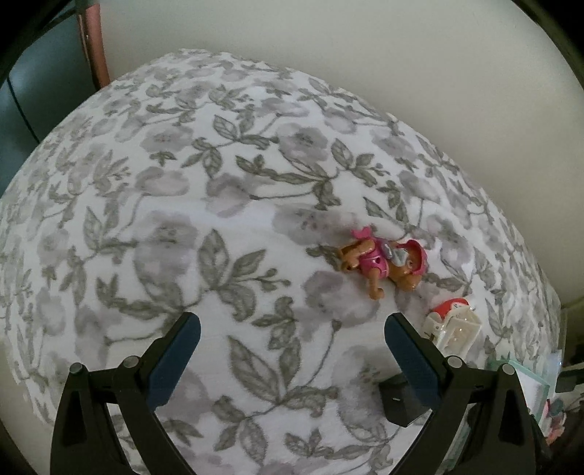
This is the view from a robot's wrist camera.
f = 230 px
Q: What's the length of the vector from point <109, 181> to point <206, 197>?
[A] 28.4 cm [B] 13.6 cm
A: B
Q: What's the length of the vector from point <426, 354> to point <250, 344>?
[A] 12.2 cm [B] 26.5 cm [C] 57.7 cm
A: A
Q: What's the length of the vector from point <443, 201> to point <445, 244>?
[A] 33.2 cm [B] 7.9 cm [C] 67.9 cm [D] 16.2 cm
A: B
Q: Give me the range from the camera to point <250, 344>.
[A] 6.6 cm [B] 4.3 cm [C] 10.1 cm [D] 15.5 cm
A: D
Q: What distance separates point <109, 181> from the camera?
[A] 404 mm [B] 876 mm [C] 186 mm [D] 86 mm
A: C
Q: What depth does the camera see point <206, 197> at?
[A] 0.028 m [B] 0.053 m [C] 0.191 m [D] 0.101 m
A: C
